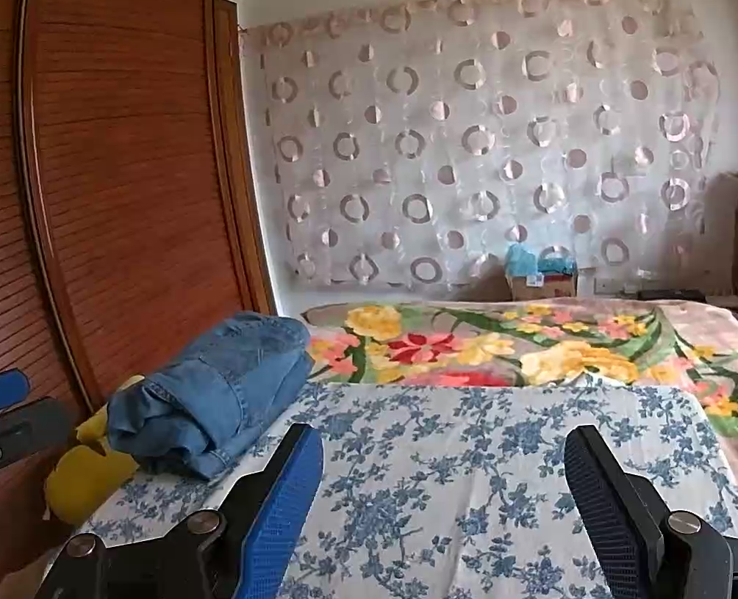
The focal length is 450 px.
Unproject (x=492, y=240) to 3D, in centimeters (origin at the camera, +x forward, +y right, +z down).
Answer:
(214.8, 58.6, -28.9)

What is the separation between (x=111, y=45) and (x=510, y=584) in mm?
1305

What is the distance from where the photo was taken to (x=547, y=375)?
99.6 centimetres

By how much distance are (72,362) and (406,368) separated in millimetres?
784

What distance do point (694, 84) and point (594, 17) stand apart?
560 mm

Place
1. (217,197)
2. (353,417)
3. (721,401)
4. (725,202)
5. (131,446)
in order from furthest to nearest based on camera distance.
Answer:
1. (725,202)
2. (217,197)
3. (721,401)
4. (353,417)
5. (131,446)

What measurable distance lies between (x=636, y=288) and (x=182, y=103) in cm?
204.1

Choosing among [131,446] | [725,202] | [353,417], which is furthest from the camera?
[725,202]

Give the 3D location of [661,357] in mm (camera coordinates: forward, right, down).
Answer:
(973, 722, 137)

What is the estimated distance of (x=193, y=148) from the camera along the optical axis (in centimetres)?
125.7

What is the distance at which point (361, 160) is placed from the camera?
2.244 metres

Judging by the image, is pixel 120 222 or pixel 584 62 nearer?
pixel 120 222

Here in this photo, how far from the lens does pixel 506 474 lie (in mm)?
403

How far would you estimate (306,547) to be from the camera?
354 millimetres

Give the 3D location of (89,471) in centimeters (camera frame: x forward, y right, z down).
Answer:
(63.9, -48.6, 27.5)

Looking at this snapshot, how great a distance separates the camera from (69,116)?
0.825 m

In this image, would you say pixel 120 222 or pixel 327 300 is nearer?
pixel 120 222

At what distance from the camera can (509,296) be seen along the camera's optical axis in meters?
2.171

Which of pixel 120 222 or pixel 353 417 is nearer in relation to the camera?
pixel 353 417

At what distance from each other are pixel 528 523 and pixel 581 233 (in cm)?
192.1

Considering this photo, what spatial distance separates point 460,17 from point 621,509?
2287 mm

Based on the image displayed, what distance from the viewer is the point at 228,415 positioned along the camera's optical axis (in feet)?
1.631

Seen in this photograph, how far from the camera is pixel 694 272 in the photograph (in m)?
1.806
